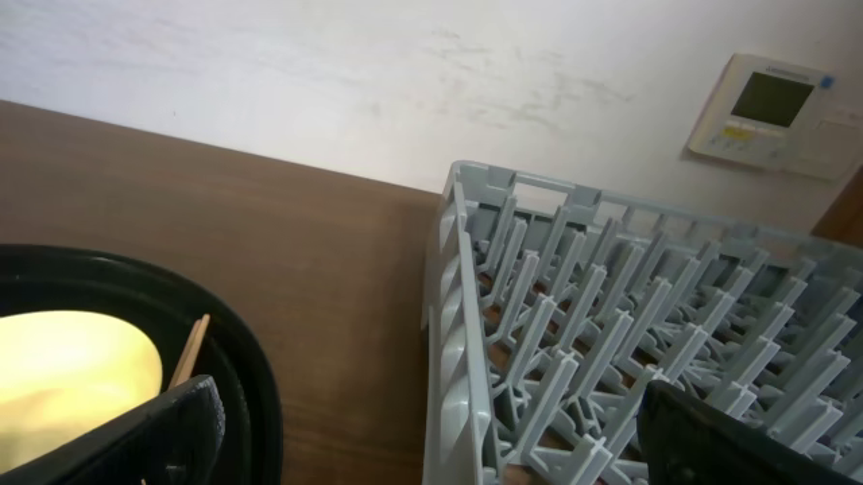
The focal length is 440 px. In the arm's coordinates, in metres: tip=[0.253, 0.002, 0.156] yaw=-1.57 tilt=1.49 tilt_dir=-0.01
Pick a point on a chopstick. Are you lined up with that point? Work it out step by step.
Chopstick: at (198, 329)
Spot straight below the gripper: below the picture
Error right in the picture ≈ -0.130 m
Error up in the picture ≈ 0.163 m
Picture right, in the arm's axes = (cos(yaw), sin(yaw)) = (cos(-1.57), sin(-1.57)) = (0.001, -1.000)
Picture up, in the arm's axes = (-sin(yaw), cos(yaw)) = (1.000, 0.001)
Move = error right × picture right + error up × picture up = -0.130 × (0.001, -1.000) + 0.163 × (1.000, 0.001) = (0.163, 0.130) m
Target = tip + move = (0.253, 0.002) + (0.163, 0.130) = (0.416, 0.132) m
Distance to move = √(0.163² + 0.130²) = 0.208 m
Lined up (within 0.02 m)? 0.208 ≥ 0.02, so no
